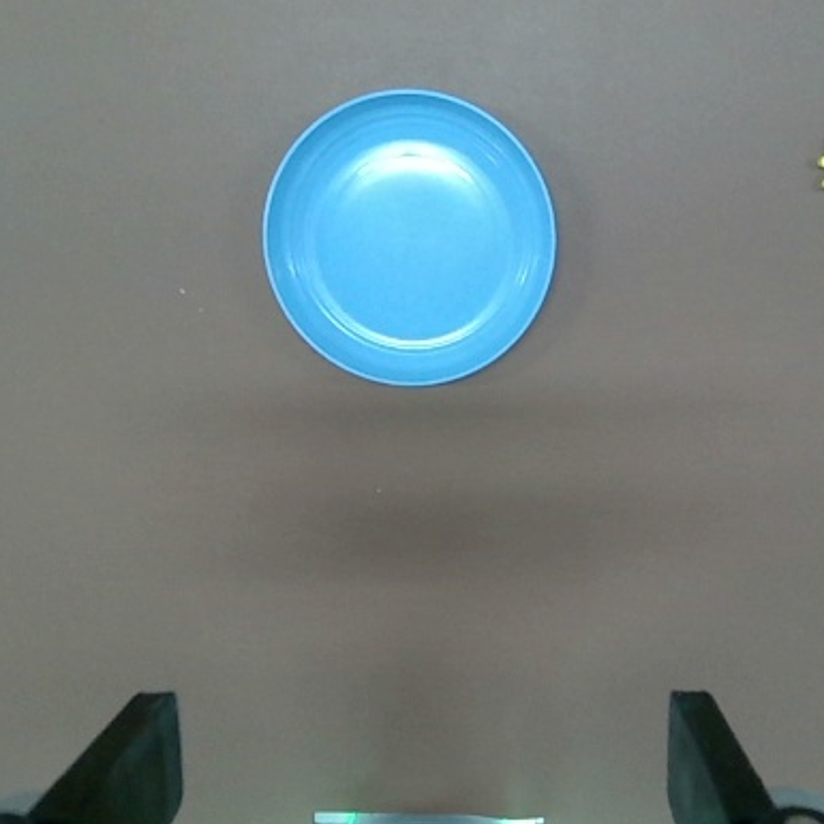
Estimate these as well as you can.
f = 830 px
### Which direction, left or right, aligns the end effector with the blue plate @ (409, 215)?
left

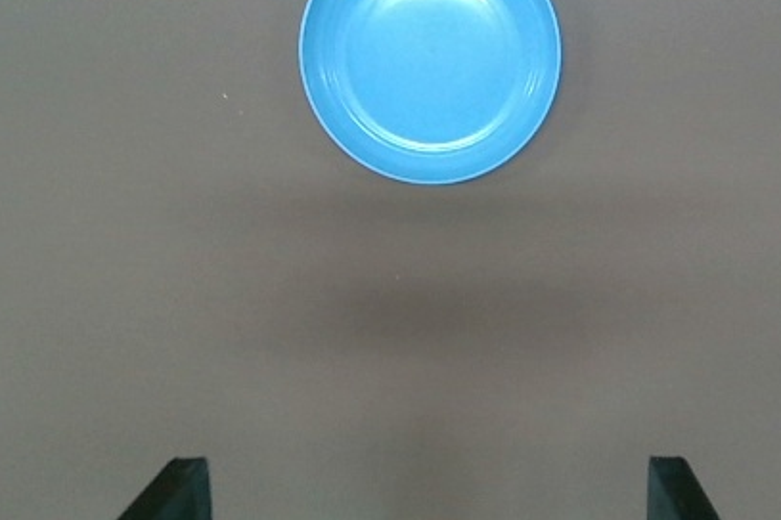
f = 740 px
### Which direction, left or right, aligns the end effector with the blue plate @ (427, 43)?
left

